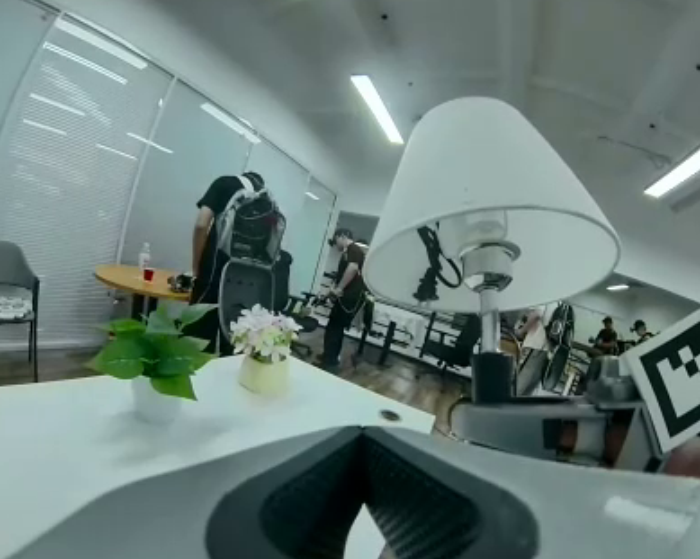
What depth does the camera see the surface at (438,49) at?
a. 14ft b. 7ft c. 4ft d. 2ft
b. 7ft
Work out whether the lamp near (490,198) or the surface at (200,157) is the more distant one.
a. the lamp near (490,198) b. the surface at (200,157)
b. the surface at (200,157)
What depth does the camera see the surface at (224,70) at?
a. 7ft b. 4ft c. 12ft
a. 7ft
